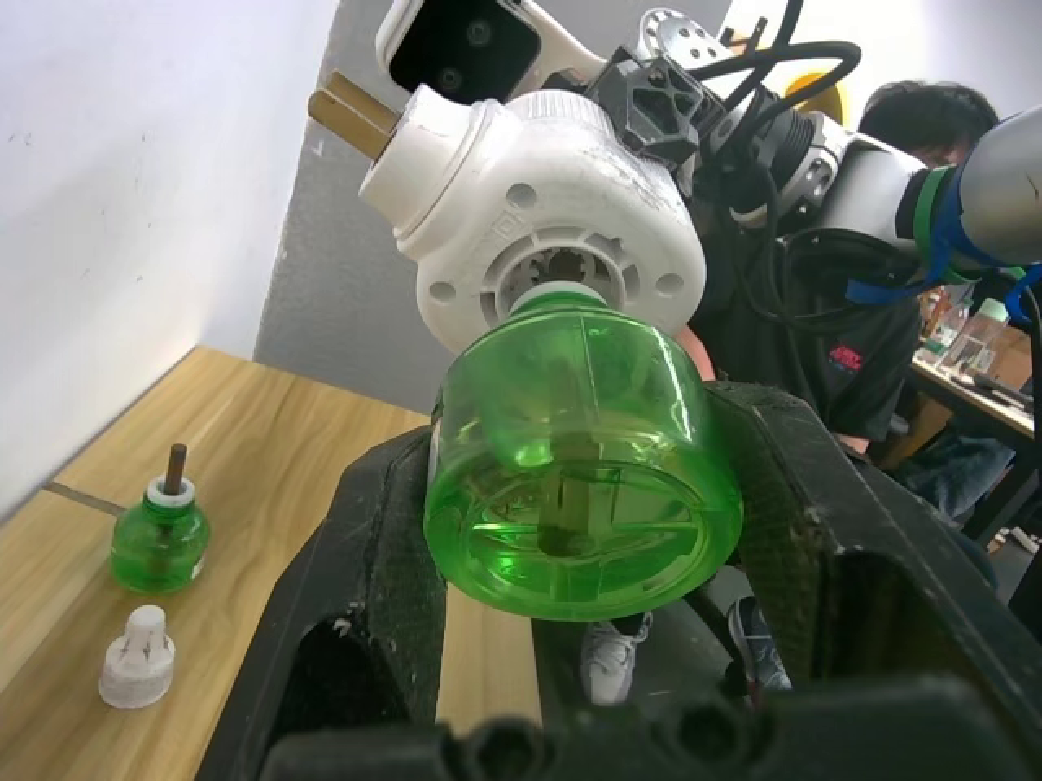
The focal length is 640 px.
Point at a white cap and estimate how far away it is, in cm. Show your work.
Location: (134, 654)
Edges: (108, 650), (173, 666)
Apparent size = √((173 - 108)² + (666 - 650)²) = 67 px
Actual size ≈ 2.8 cm
Distance = focal length × actual size / apparent size = 640 × 2.8 / 67 = 26.7 cm
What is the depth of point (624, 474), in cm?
8.0
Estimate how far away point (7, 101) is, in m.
0.296
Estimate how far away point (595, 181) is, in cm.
12.0
